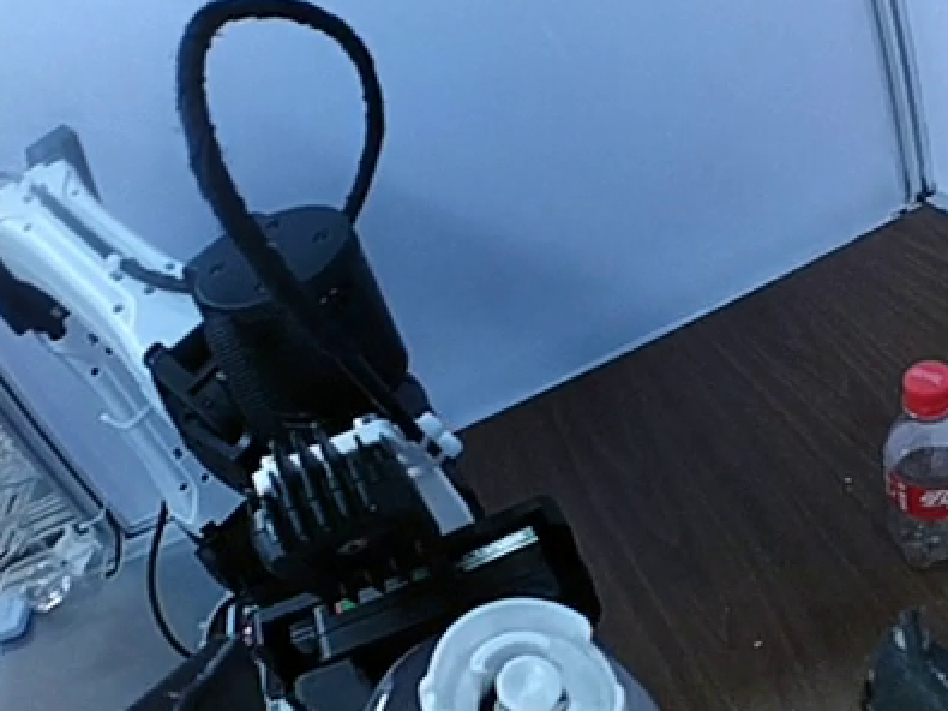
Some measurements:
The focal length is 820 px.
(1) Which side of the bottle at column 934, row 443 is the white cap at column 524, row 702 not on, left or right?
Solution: right
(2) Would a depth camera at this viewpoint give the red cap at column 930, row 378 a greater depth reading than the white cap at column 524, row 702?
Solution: yes
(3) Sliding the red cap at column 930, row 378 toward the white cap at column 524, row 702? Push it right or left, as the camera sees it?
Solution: left
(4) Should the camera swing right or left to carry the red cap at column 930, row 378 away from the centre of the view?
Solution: left
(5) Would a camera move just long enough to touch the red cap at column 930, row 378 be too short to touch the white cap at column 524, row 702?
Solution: no
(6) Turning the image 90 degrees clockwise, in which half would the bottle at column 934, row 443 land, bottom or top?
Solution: bottom
